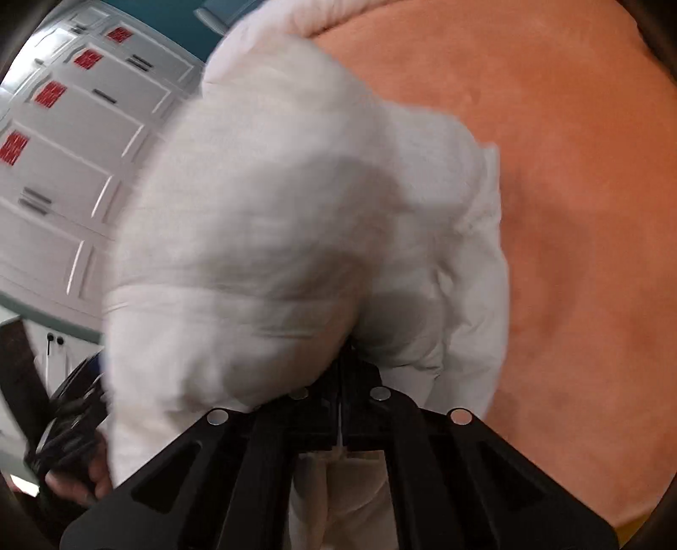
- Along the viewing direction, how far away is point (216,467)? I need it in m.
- 0.05 meters
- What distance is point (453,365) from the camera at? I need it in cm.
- 10 centimeters
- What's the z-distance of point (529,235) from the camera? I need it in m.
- 0.10 meters
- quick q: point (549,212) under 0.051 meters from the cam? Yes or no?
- no
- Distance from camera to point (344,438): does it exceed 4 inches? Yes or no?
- no
